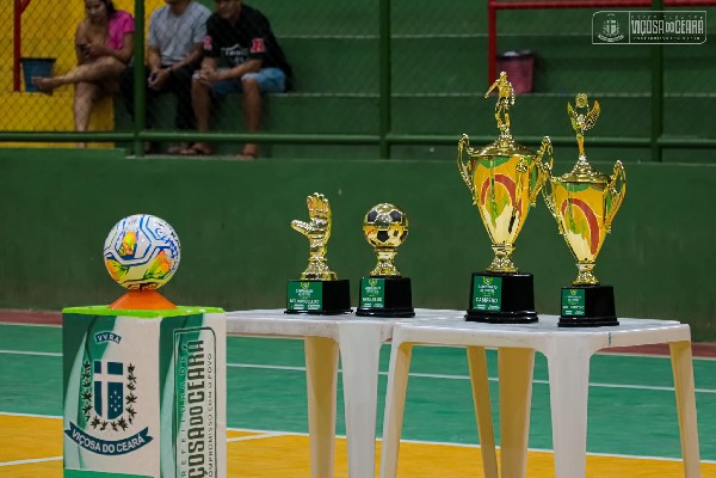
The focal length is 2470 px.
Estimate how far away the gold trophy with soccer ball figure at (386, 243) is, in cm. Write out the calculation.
Opposite edges: (391, 203), (384, 317)
Real span: about 38.4 cm
Span in the image = sqrt((391 - 384)^2 + (317 - 203)^2) = 114 px
Distance from the camera = focal length * real span / span in the image = 2470 * 38.4 / 114 = 832.0 cm
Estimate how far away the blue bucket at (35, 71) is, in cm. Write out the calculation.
Opposite edges: (20, 60), (56, 60)
Real span: about 28.6 cm
Span in the image = 56 - 20 = 36 px
Distance from the camera = focal length * real span / span in the image = 2470 * 28.6 / 36 = 1962.3 cm
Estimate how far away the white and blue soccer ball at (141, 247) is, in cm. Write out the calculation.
Opposite edges: (102, 251), (181, 251)
Real span: about 21.0 cm
Span in the image = 181 - 102 = 79 px
Distance from the camera = focal length * real span / span in the image = 2470 * 21.0 / 79 = 656.6 cm
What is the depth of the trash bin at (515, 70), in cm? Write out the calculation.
Opposite edges: (516, 51), (516, 94)
Real span: about 32.1 cm
Span in the image = 94 - 51 = 43 px
Distance from the camera = focal length * real span / span in the image = 2470 * 32.1 / 43 = 1843.9 cm
